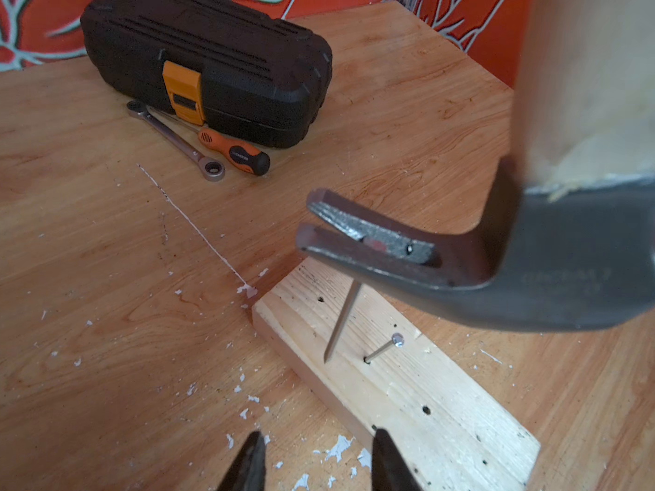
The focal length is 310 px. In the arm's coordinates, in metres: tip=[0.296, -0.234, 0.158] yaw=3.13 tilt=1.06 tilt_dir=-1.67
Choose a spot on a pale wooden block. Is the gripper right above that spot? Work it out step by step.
Pale wooden block: at (423, 423)
Where the gripper would land: (285, 469)
Offset right in the image ≈ 0.084 m
Offset up in the image ≈ 0.023 m
Image right, in the arm's axes = (cos(yaw), sin(yaw)) = (cos(3.13), sin(3.13)) = (-1.000, 0.012)
Image up, in the arm's axes = (-sin(yaw), cos(yaw)) = (-0.012, -1.000)
Move = offset right · image right + offset up · image up = 0.084 · (-1.000, 0.012) + 0.023 · (-0.012, -1.000) = (-0.084, -0.022) m
Target = tip + move = (0.296, -0.234) + (-0.084, -0.022) = (0.212, -0.256) m
Distance to move = √((-0.084)² + (-0.022)²) = 0.087 m
Lined up (within 0.02 m)? 0.087 ≥ 0.02, so no
